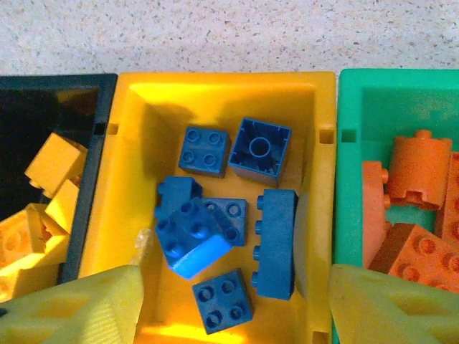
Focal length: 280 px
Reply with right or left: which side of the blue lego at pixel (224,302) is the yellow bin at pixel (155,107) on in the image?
Left
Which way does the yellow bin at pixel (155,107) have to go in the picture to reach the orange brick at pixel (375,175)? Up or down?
Down
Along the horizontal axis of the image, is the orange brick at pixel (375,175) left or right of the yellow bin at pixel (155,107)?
Right
